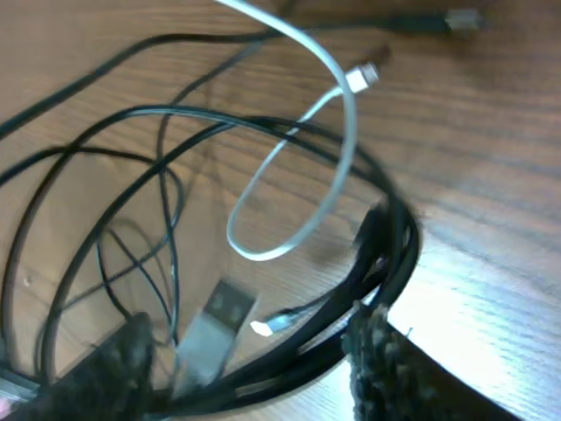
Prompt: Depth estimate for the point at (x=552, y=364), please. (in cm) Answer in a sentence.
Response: In this image, the depth of the point at (x=552, y=364) is roughly 19.3cm.

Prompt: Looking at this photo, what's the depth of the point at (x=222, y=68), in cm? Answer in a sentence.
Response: In this image, the depth of the point at (x=222, y=68) is roughly 26.6cm.

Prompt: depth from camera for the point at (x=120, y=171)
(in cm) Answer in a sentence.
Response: From the viewpoint of this photo, the point at (x=120, y=171) is 35.4cm away.

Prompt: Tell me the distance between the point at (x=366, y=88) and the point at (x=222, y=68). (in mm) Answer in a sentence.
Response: Going straight from the point at (x=366, y=88) to the point at (x=222, y=68) covers 107mm.

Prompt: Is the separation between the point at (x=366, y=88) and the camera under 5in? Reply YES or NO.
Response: NO

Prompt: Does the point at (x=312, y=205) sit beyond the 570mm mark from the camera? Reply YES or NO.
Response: NO

